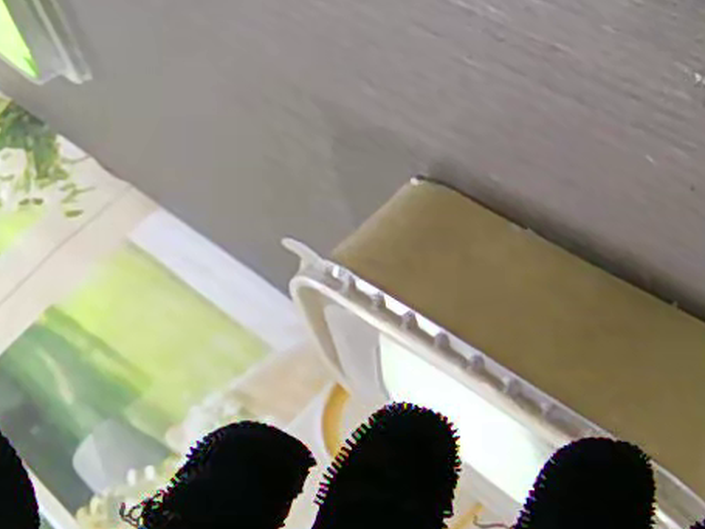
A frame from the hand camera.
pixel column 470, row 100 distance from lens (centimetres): 26.3
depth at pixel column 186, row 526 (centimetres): 11.7
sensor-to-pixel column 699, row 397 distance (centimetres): 26.1
